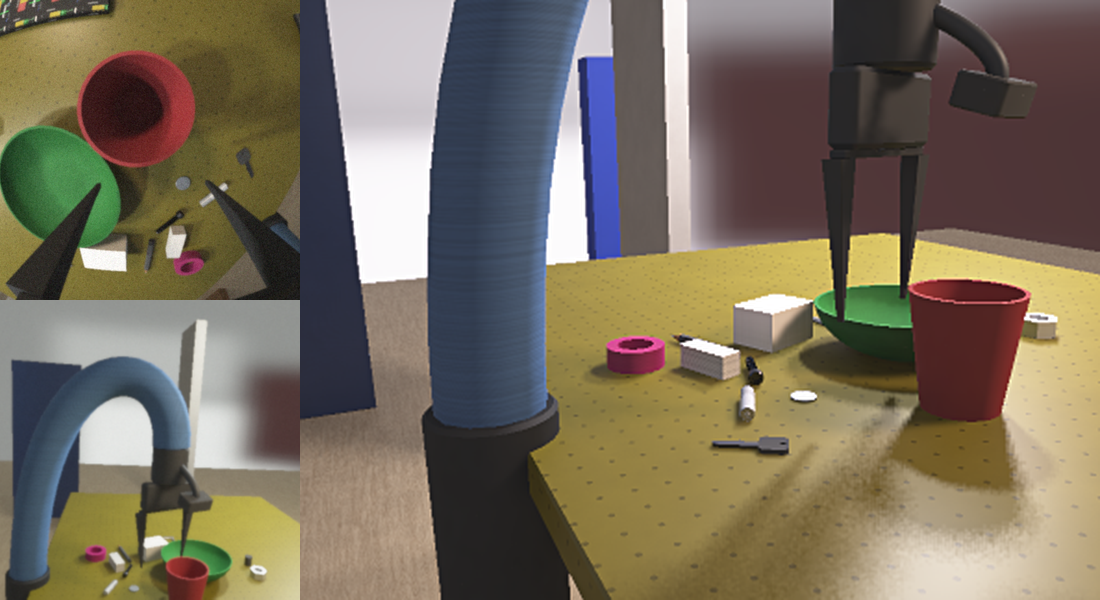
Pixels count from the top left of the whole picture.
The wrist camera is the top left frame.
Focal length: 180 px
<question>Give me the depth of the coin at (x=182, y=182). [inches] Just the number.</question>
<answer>8.9</answer>
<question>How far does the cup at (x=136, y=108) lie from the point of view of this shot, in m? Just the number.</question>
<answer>0.197</answer>
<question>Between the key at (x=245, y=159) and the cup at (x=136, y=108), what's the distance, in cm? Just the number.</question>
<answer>16.2</answer>
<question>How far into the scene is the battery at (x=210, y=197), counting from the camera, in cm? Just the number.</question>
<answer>22.8</answer>
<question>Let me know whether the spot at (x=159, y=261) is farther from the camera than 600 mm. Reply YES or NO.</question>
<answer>NO.</answer>
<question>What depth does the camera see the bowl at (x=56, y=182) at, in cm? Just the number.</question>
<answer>21.4</answer>
